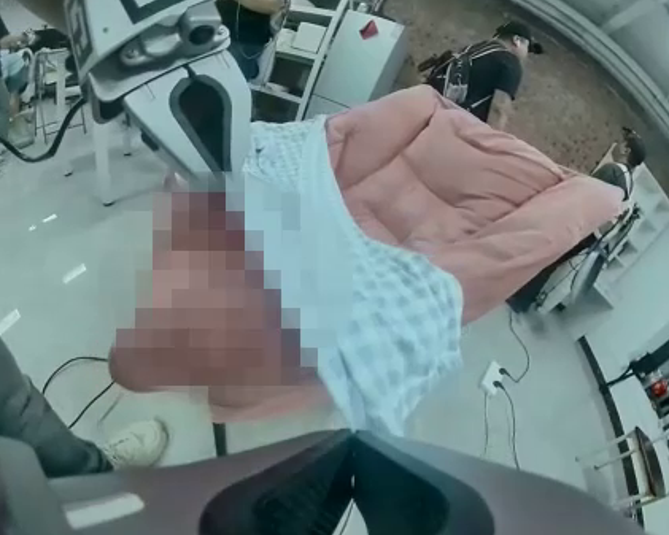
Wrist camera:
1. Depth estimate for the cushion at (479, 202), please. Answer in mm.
455
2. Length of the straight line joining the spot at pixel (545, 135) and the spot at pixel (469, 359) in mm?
2366
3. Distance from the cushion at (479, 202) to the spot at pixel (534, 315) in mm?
2151
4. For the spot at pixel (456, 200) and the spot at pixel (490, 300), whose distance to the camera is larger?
spot at pixel (456, 200)
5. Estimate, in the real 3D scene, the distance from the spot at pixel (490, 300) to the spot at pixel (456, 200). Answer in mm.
323
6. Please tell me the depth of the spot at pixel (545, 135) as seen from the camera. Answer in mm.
1744
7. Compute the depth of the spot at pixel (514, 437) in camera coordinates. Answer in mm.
742
